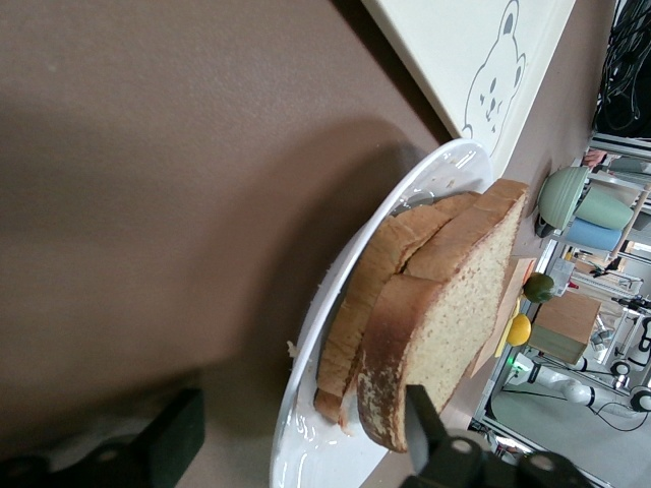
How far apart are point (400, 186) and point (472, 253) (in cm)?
5.6

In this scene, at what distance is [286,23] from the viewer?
118mm

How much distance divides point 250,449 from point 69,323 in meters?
0.123

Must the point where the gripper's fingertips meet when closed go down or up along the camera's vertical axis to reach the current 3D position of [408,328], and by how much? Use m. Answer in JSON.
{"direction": "up", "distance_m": 0.032}

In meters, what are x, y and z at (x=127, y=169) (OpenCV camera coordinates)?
(-0.048, -0.019, 0.094)

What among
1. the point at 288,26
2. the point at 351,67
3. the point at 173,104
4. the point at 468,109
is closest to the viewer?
the point at 173,104

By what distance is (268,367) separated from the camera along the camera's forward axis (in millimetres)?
175

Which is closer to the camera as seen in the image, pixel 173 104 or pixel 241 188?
pixel 173 104

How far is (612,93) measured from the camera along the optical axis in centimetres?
105.8

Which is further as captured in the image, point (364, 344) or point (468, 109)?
point (468, 109)

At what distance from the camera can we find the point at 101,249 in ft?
0.315

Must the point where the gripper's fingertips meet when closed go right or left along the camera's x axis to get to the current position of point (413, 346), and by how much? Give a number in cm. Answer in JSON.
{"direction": "right", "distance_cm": 4.3}

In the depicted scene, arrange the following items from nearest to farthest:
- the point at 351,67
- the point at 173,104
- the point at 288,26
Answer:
the point at 173,104, the point at 288,26, the point at 351,67

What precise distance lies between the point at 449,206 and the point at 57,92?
17.1 centimetres

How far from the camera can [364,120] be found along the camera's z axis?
0.170 m

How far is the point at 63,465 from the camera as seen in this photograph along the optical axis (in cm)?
10.8

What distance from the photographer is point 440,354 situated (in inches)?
7.45

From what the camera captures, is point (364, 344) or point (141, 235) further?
point (364, 344)

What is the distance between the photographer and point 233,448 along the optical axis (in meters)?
0.174

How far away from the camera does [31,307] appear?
0.287ft

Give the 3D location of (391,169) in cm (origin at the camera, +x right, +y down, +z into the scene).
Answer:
(3.2, -4.1, 20.5)

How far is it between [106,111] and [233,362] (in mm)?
102

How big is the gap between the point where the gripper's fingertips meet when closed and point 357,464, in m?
0.127

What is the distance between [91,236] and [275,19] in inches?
3.10

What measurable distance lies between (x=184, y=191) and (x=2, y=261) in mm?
44

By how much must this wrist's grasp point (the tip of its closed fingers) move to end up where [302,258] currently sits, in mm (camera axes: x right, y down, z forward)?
(-1, -58, 4)

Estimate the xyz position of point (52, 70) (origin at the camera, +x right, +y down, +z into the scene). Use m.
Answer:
(-0.054, -0.035, 0.076)
